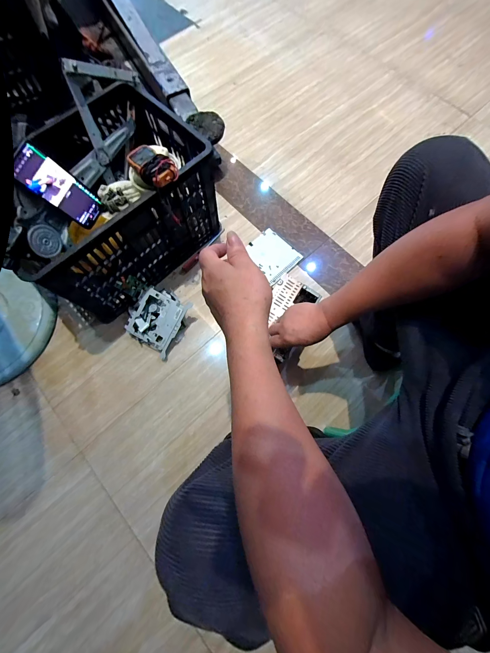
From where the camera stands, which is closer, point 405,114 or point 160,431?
point 160,431

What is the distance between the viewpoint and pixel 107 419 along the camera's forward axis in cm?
69.4

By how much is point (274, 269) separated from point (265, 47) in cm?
114.0

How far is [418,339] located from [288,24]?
5.398ft

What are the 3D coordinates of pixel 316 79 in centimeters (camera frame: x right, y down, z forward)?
(30.3, -104.8, 107.7)

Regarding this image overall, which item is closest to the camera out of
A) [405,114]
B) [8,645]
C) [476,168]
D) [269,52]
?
[476,168]

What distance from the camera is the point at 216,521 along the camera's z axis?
217 mm

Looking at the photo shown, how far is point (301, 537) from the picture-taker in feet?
0.539

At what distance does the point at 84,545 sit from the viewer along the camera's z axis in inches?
24.91

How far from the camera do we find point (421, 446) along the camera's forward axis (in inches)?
12.70

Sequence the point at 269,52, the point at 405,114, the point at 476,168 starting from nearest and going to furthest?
1. the point at 476,168
2. the point at 405,114
3. the point at 269,52

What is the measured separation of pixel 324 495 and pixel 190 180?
2.172 ft

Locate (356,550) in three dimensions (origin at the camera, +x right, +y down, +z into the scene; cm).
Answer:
(7.3, 14.7, 16.6)

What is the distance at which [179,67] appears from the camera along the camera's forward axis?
1.066 m

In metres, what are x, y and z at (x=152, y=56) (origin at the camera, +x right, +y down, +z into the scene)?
(-0.340, -0.990, 0.932)

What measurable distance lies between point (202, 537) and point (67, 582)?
0.732m

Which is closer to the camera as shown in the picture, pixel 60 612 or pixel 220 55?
pixel 60 612

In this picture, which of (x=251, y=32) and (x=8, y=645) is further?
(x=251, y=32)

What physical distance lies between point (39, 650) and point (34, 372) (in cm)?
64.5

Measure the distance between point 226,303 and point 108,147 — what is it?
2.176ft

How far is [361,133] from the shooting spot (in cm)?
99.3

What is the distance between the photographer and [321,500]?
17.8cm

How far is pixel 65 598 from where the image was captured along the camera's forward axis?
615 millimetres
